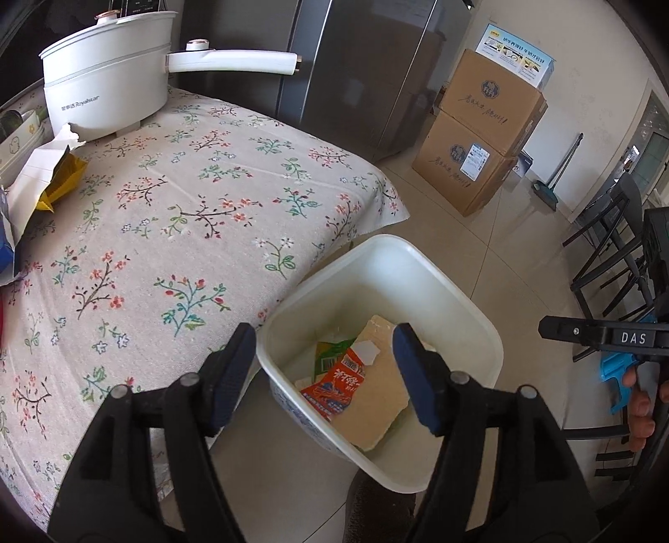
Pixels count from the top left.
Please tell me the depth of pixel (x=248, y=134) as seen from the camera. [cm] Roughly is fine.
Roughly 29 cm.
Depth estimate for pixel (x=165, y=74), please. [cm] Roughly is fine.
25 cm.
Is the camera more than 30 cm away from pixel (x=138, y=350)?
nope
Give me the depth of pixel (x=341, y=130). [cm] Roughly is fine.
Pixel (x=341, y=130) sits about 56 cm away.
camera to pixel (x=146, y=174) distance pls
[cm] Roughly is fine.
The camera is 21 cm from pixel (x=146, y=174).
